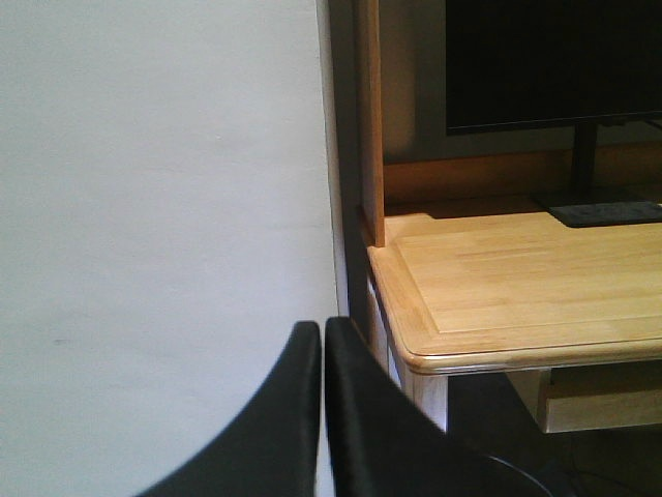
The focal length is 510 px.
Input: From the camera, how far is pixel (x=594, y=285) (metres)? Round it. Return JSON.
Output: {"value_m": 0.63}
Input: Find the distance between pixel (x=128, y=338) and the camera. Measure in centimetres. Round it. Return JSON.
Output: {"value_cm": 85}
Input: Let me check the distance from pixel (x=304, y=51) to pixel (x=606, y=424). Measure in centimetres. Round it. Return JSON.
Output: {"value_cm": 58}
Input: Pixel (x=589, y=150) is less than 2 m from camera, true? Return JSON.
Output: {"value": true}
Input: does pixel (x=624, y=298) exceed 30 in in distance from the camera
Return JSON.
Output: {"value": false}
